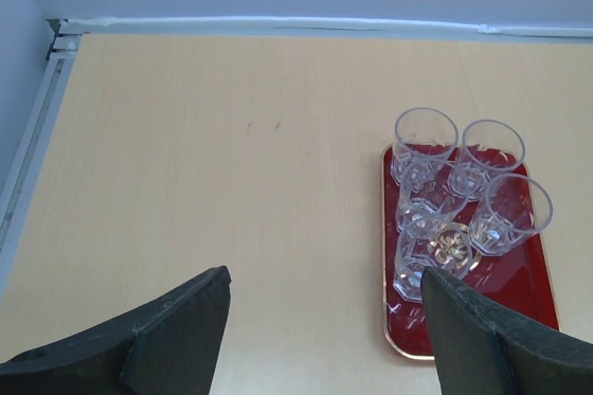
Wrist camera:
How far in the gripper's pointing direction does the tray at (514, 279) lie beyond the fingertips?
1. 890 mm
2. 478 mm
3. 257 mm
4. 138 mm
4.

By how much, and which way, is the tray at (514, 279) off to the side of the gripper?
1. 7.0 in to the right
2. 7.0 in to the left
1.

